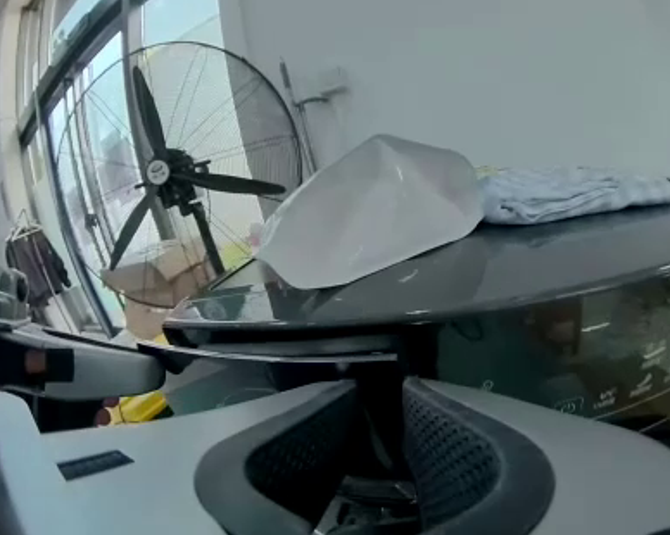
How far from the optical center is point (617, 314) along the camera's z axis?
80 millimetres

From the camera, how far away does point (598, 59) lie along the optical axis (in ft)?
1.352

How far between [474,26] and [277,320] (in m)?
0.939

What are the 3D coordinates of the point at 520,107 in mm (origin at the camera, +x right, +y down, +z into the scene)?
(544, -487, 575)

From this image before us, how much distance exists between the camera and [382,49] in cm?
63.3

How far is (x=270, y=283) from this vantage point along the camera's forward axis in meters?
0.194

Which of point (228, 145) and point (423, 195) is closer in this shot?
point (423, 195)

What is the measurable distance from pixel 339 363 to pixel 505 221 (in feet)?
0.555

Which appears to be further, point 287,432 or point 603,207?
point 603,207

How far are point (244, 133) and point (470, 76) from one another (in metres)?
0.712

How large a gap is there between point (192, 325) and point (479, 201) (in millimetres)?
243

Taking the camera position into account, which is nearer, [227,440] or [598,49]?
[227,440]

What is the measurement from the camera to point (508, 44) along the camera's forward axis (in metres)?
0.508

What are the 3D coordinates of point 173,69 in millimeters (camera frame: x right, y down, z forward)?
(-523, -583, 633)

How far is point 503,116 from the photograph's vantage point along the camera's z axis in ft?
1.982

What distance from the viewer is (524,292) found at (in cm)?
10.0

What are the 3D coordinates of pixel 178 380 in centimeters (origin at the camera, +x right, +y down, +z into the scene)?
(-10.6, 7.5, 16.1)

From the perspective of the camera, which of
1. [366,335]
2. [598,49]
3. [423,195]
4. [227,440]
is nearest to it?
[227,440]

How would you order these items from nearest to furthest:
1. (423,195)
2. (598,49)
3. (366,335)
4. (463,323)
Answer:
(463,323) < (366,335) < (423,195) < (598,49)

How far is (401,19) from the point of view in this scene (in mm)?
578

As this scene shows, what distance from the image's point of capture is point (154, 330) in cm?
111.1

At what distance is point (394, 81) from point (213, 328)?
82.0 centimetres

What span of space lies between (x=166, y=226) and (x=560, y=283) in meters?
1.826
